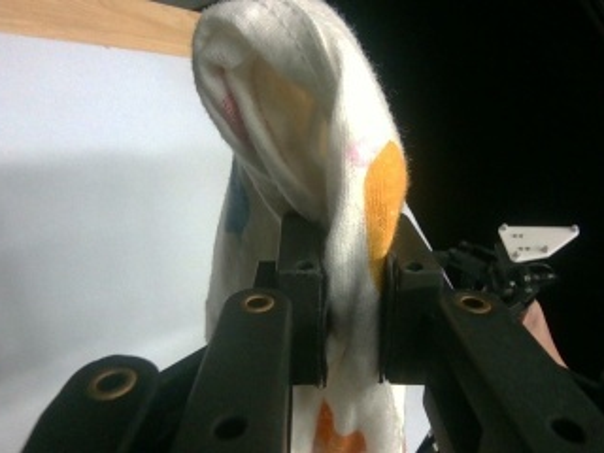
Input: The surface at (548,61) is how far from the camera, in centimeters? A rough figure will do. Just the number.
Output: 98
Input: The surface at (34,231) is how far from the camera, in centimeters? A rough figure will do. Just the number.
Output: 28
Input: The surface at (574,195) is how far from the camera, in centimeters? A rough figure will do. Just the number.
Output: 102
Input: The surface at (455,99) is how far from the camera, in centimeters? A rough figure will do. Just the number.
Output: 110
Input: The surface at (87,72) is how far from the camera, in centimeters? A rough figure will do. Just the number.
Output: 36
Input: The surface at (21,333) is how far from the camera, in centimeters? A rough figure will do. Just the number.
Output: 25
